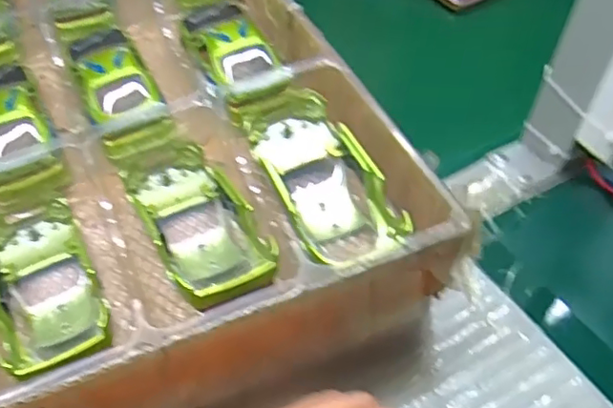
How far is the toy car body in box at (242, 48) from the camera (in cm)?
40.1
